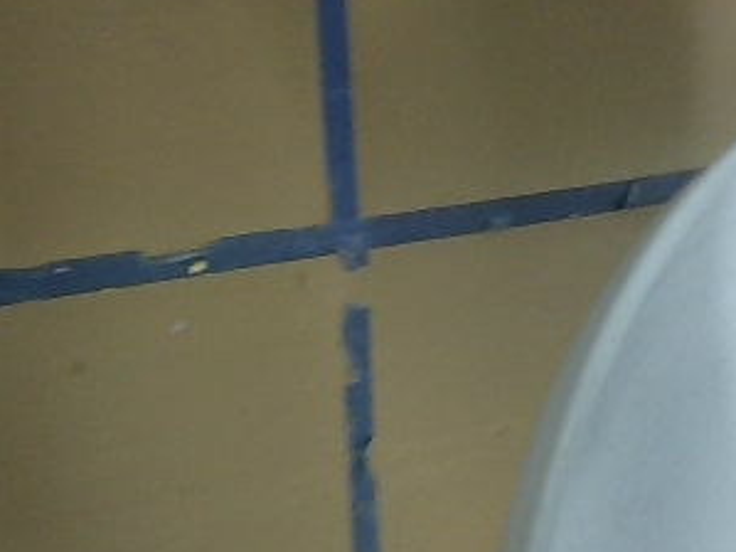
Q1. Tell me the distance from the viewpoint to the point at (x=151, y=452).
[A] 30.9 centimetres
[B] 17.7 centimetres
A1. [A]

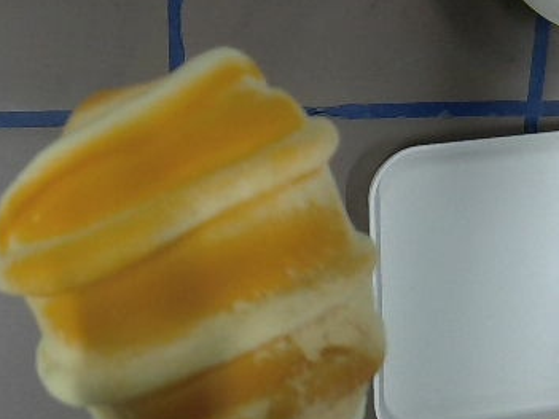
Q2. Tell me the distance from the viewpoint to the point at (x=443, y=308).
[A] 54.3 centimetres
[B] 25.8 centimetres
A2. [A]

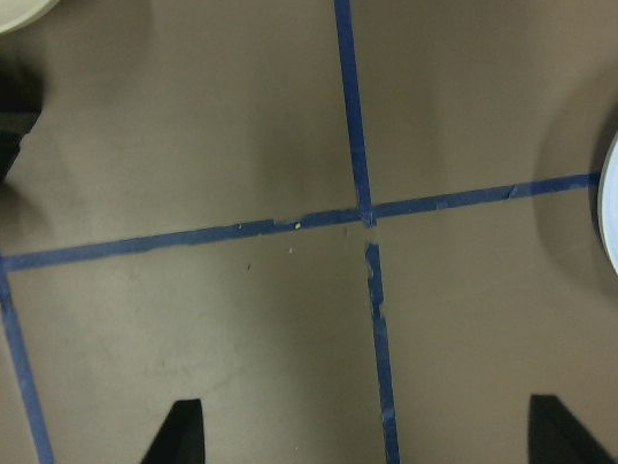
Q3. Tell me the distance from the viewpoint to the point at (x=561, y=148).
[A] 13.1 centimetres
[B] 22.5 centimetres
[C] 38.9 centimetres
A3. [C]

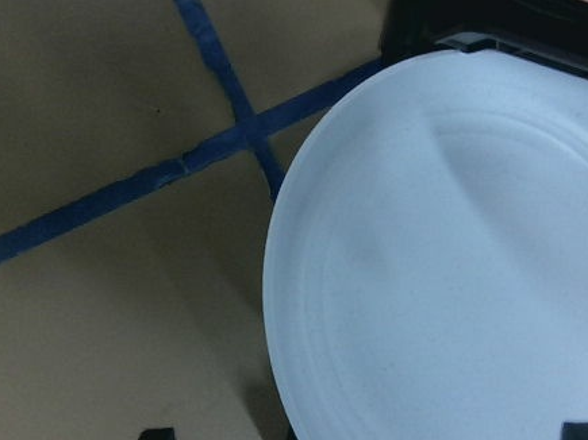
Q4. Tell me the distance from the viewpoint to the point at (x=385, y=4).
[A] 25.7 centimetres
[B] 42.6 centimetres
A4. [A]

